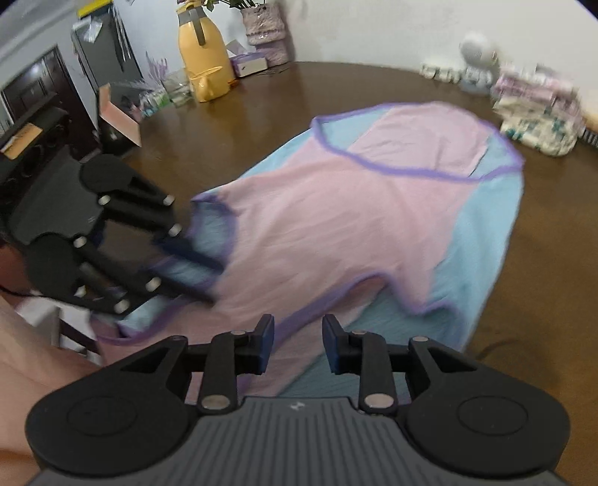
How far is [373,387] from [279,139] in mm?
382

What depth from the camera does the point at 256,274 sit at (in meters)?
0.228

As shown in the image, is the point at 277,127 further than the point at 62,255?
Yes

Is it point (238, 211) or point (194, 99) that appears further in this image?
point (194, 99)

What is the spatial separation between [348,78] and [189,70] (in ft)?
1.639

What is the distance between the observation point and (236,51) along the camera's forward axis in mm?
721

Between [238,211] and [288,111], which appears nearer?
[238,211]

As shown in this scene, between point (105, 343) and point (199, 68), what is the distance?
802 mm

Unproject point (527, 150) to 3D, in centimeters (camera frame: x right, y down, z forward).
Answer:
(31.8, -14.4, 27.2)

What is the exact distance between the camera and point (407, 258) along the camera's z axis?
0.205 metres

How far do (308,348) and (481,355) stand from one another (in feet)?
0.388

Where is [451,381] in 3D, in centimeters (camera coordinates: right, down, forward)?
(3.8, 3.2, 5.7)

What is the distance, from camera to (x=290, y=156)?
0.336 metres

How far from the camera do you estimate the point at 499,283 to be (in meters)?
0.174

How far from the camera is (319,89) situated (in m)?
0.517

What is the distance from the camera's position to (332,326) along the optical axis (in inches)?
4.60

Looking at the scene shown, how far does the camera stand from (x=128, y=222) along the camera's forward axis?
191mm

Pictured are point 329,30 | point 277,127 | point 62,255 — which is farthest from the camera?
point 329,30

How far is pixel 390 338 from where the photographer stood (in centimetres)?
17.0

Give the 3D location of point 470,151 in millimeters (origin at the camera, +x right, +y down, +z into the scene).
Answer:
(212, -126, 282)

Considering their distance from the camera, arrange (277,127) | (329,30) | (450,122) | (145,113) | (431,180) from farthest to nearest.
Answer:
(145,113)
(329,30)
(277,127)
(450,122)
(431,180)

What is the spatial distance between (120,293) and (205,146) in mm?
342

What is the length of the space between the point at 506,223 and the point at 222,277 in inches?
10.29
